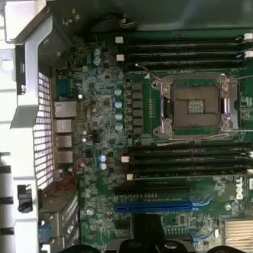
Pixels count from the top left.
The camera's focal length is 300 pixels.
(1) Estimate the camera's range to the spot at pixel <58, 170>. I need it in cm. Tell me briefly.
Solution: 32.8 centimetres.
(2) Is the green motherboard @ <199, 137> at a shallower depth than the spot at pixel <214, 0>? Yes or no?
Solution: No
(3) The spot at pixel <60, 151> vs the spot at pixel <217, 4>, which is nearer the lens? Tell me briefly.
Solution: Should be the spot at pixel <217, 4>.
